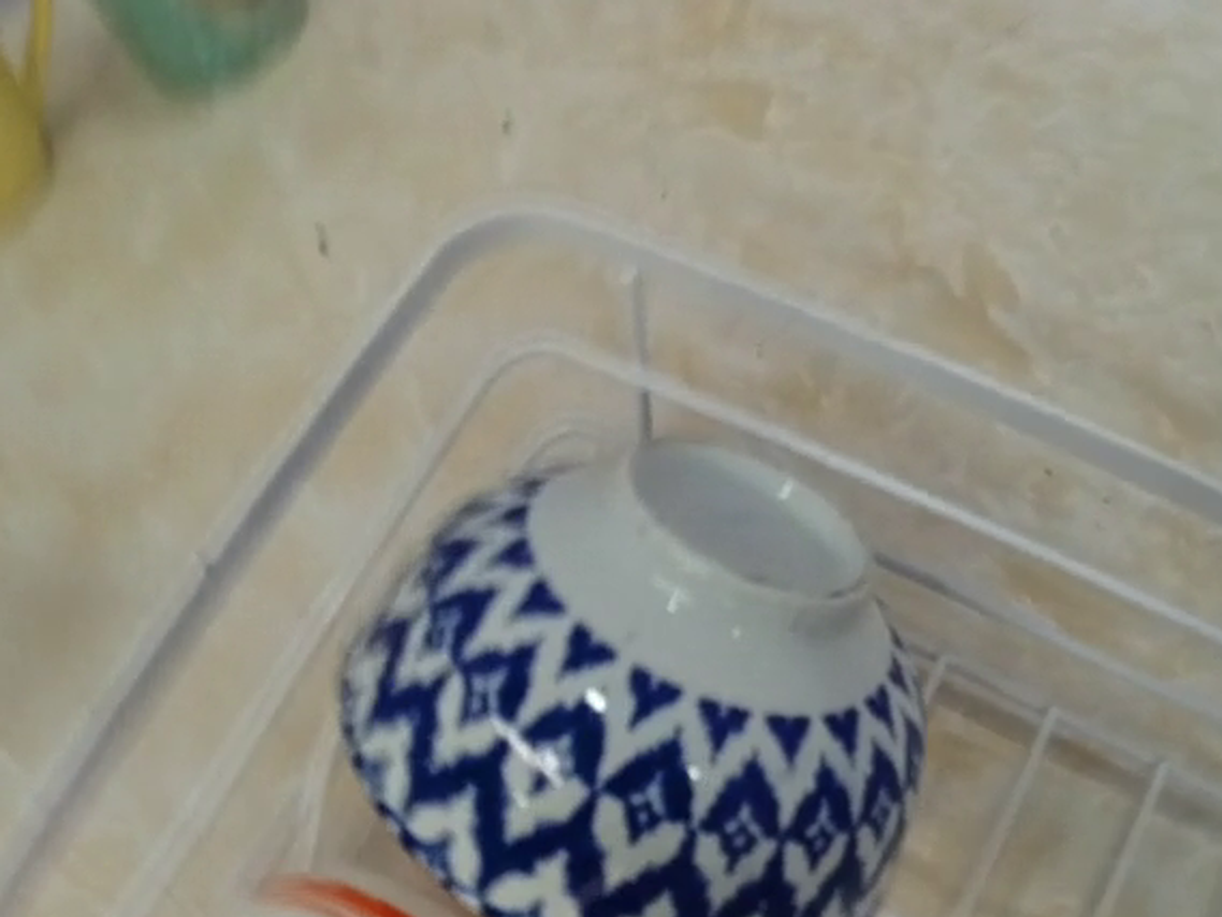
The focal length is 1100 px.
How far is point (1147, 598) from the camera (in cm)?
28.5
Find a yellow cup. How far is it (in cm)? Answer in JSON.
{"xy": [22, 86], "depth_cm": 36.7}
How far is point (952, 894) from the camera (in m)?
0.26
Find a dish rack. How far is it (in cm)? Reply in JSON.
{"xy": [1143, 825], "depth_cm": 26.0}
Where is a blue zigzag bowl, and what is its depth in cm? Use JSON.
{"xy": [636, 720], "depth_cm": 16.0}
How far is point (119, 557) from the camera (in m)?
0.31
